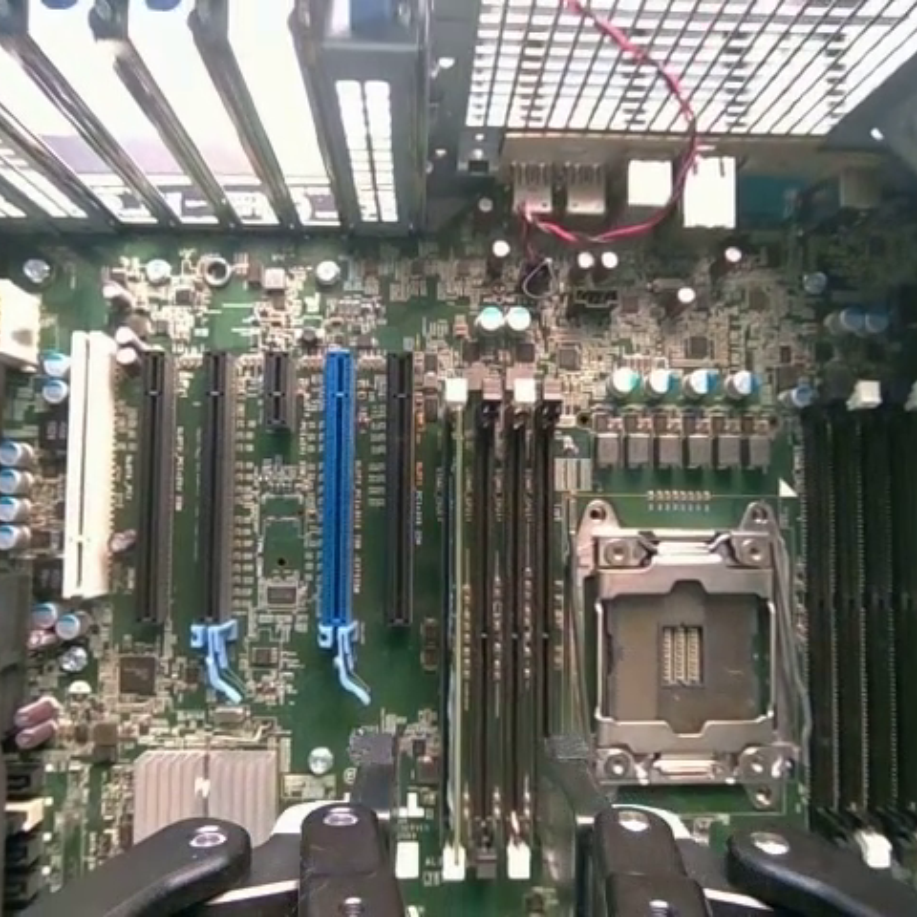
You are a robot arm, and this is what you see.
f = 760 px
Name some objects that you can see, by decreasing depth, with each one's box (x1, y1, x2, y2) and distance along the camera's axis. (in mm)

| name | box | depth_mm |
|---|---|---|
| black memory slot | [802, 409, 839, 818] | 259 |
| black memory slot | [833, 413, 869, 810] | 256 |
| black memory slot | [862, 409, 904, 806] | 254 |
| silver CPU socket | [575, 501, 797, 808] | 254 |
| black expansion slot | [384, 353, 416, 627] | 252 |
| black memory slot | [501, 407, 535, 831] | 250 |
| black memory slot | [466, 399, 499, 862] | 250 |
| black memory slot | [531, 401, 560, 739] | 250 |
| black expansion slot | [262, 352, 296, 432] | 249 |
| black expansion slot | [199, 352, 237, 623] | 246 |
| black memory slot | [134, 350, 176, 625] | 246 |
| black memory slot | [439, 415, 462, 837] | 243 |
| blue expansion slot | [317, 350, 371, 705] | 243 |
| white expansion slot | [63, 332, 117, 598] | 242 |
| red wire | [522, 0, 699, 243] | 188 |

